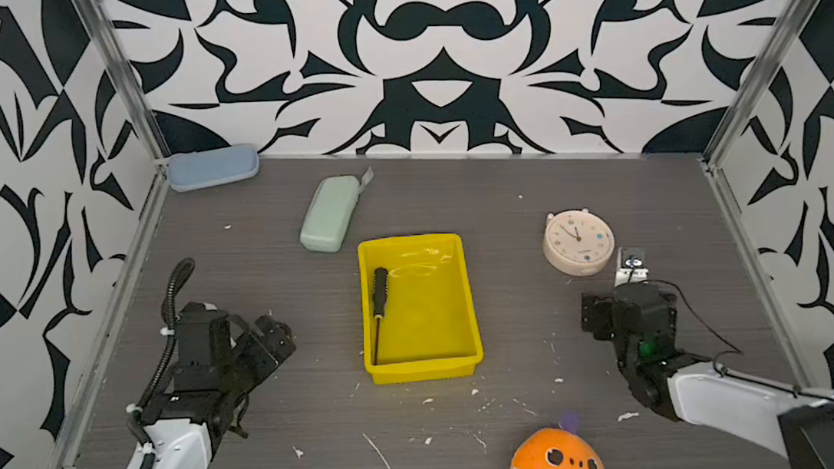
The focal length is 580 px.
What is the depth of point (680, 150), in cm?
126.0
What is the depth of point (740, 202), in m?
1.206
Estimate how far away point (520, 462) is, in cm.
78.0
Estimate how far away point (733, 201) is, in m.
1.225
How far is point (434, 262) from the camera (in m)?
1.055
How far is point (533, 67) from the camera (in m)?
1.122
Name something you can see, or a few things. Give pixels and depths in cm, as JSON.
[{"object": "black handled screwdriver", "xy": [381, 273], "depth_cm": 102.6}, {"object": "green zippered case", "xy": [327, 220], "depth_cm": 108.5}, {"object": "yellow plastic bin", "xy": [418, 308], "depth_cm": 101.6}, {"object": "pink round alarm clock", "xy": [576, 241], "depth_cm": 107.0}]
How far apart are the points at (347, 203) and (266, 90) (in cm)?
28.1
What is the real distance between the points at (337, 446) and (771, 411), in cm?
57.9
